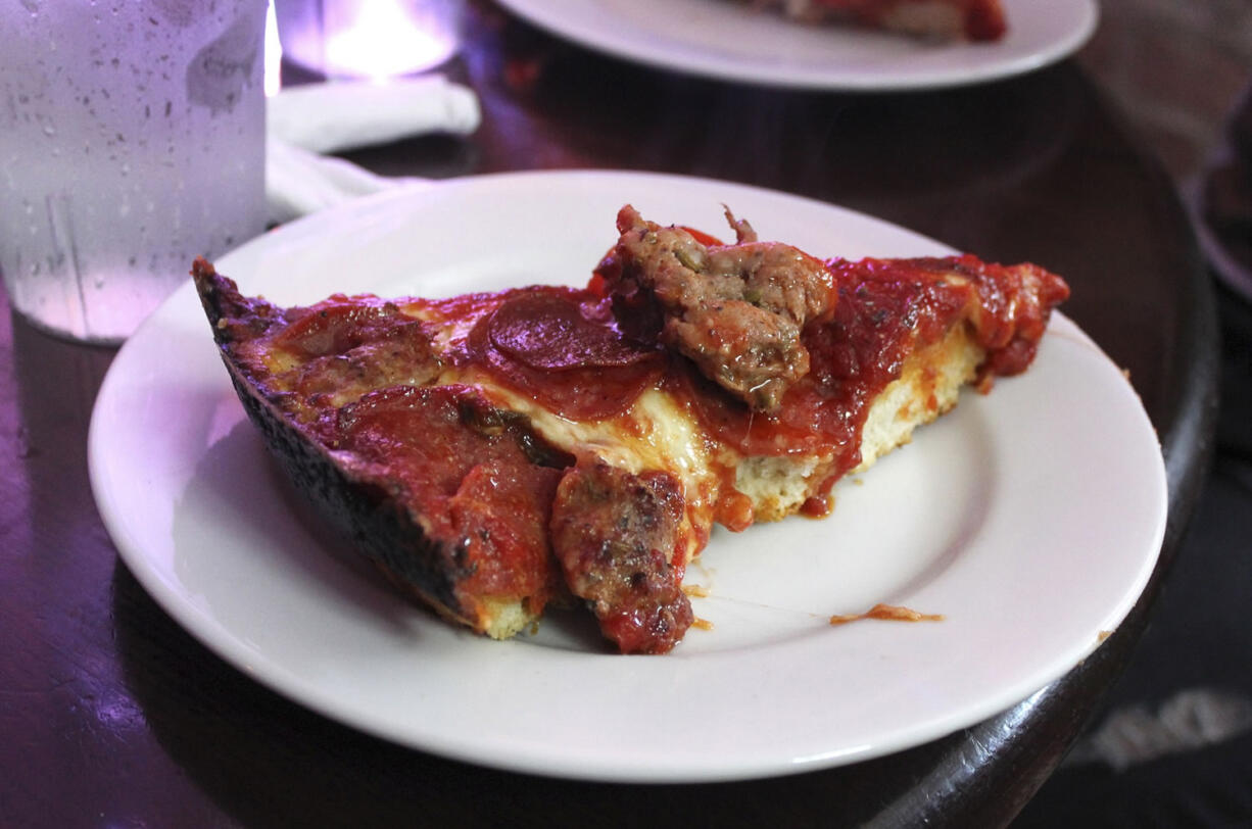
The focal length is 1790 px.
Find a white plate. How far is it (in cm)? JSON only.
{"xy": [774, 653], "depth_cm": 33.5}
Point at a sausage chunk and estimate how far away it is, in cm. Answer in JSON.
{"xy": [724, 302], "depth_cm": 37.7}
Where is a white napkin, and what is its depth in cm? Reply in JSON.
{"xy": [348, 131], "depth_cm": 54.6}
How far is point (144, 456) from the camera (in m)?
0.364
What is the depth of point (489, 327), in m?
0.387
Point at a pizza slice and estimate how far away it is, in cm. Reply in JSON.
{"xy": [613, 412], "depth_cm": 36.9}
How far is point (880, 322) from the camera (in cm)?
41.3
